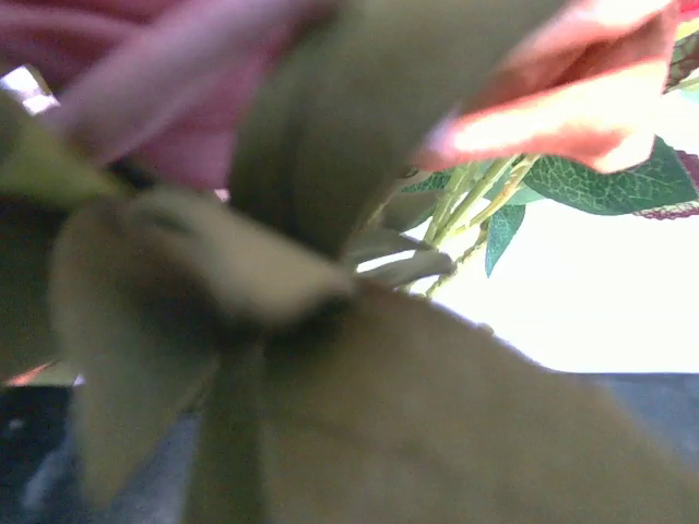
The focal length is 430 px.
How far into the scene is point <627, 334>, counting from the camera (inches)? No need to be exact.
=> approximately 19 in
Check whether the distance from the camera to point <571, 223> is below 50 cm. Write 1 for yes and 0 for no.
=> 1
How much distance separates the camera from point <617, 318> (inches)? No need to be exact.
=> approximately 18 in
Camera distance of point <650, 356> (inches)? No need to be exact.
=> approximately 19 in
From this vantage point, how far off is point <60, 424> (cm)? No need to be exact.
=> approximately 3 cm
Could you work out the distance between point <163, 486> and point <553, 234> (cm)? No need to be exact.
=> approximately 41 cm
